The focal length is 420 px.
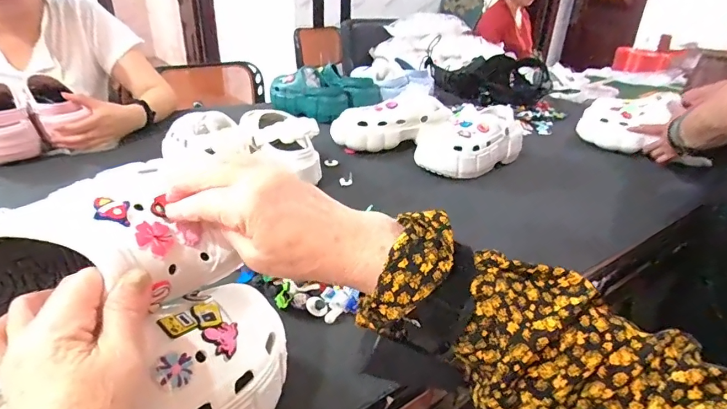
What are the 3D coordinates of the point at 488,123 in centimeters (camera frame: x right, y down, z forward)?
(25.0, -16.2, 84.2)

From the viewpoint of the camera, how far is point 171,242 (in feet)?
0.972

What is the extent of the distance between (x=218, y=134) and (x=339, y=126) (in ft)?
0.882

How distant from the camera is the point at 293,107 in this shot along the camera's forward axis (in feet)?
3.793

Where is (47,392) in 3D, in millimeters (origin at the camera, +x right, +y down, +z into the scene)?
(-154, 92, 207)

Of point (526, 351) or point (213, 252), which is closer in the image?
point (526, 351)

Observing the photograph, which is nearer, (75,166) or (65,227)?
(65,227)

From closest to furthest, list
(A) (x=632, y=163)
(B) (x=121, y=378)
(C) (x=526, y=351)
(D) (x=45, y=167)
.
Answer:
(B) (x=121, y=378) < (C) (x=526, y=351) < (D) (x=45, y=167) < (A) (x=632, y=163)

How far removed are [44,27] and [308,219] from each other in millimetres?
1154

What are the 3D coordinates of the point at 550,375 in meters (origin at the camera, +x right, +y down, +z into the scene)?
(0.114, 0.104, 0.257)

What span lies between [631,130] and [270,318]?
960mm

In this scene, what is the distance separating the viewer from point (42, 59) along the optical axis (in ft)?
3.427

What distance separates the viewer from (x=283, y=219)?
0.255 metres

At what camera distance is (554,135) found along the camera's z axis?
3.657ft

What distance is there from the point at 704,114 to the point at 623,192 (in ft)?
0.786

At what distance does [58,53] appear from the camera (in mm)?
1059

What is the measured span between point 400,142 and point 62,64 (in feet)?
2.886

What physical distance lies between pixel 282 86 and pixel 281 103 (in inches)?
1.81

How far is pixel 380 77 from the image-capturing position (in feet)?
4.100

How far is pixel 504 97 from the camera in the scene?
1388 millimetres

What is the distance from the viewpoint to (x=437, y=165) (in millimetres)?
806

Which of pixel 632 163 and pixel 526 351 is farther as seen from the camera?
pixel 632 163

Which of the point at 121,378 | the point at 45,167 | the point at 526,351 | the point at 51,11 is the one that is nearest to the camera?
the point at 121,378
